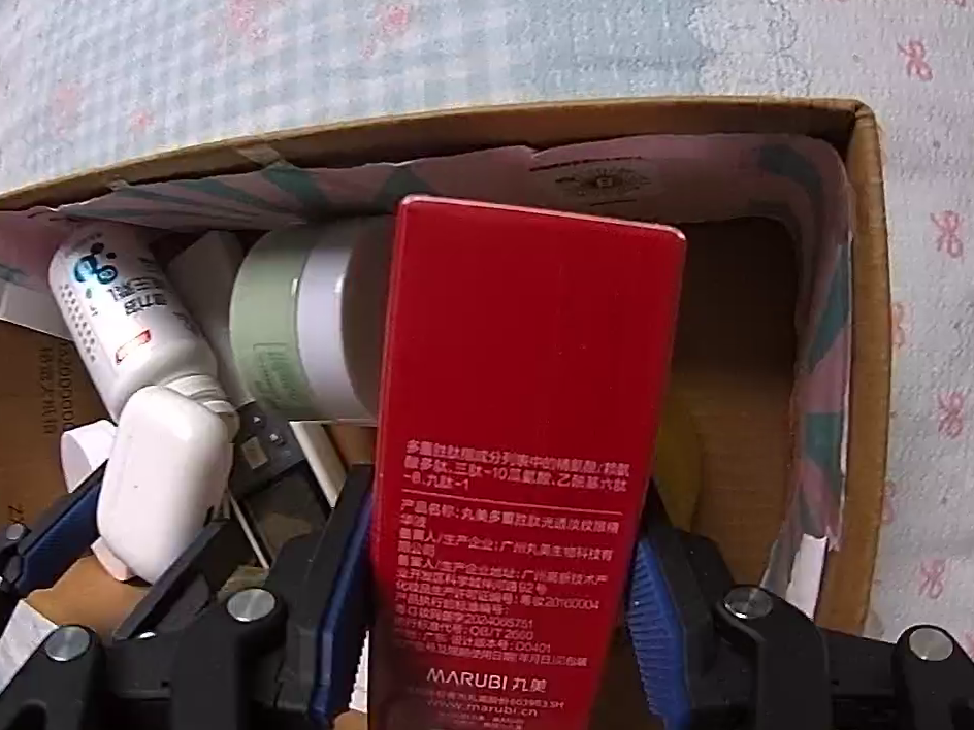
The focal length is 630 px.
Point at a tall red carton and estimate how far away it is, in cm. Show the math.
Pixel: (529, 323)
Edge pixels: (377, 472), (641, 504)
Span in pixels = sqrt((641 - 377)**2 + (504 - 472)**2) = 266 px
True span ~ 4.0 cm
Depth = focal length * true span / span in pixels = 630 * 4.0 / 266 = 9.5 cm
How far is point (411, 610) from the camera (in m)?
0.093
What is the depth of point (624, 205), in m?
0.173
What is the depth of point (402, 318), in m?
0.089
